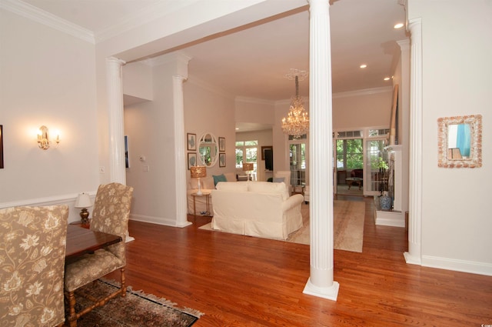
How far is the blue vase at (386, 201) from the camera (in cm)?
506.6
